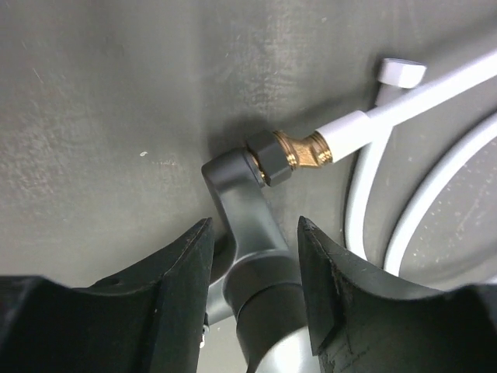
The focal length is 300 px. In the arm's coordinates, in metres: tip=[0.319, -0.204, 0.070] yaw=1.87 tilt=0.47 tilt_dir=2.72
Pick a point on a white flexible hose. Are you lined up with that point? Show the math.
White flexible hose: pixel (484, 132)
Spot straight below the gripper: (240, 201)
Gap right in the picture ≈ 0.198 m
Gap up in the picture ≈ 0.011 m
Picture right, in the arm's axes = (cos(yaw), sin(yaw)) = (cos(1.87), sin(1.87)) = (-0.295, 0.956)
Picture up, in the arm's axes = (-sin(yaw), cos(yaw)) = (-0.956, -0.295)
Move = gap right × picture right + gap up × picture up = 0.198 × (-0.295, 0.956) + 0.011 × (-0.956, -0.295) = (-0.069, 0.186) m
Target = tip + move = (0.319, -0.204) + (-0.069, 0.186) = (0.250, -0.018) m
Distance to move = √((-0.069)² + 0.186²) = 0.198 m
Lined up (within 0.02 m)? 0.198 ≥ 0.02, so no
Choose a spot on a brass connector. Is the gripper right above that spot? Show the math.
Brass connector: pixel (309, 151)
Spot straight below the gripper: (240, 201)
Gap right in the picture ≈ 0.043 m
Gap up in the picture ≈ 0.022 m
Picture right, in the arm's axes = (cos(yaw), sin(yaw)) = (cos(1.87), sin(1.87)) = (-0.295, 0.956)
Picture up, in the arm's axes = (-sin(yaw), cos(yaw)) = (-0.956, -0.295)
Move = gap right × picture right + gap up × picture up = 0.043 × (-0.295, 0.956) + 0.022 × (-0.956, -0.295) = (-0.034, 0.035) m
Target = tip + move = (0.319, -0.204) + (-0.034, 0.035) = (0.285, -0.169) m
Distance to move = √((-0.034)² + 0.035²) = 0.049 m
Lined up (within 0.02 m)? 0.049 ≥ 0.02, so no
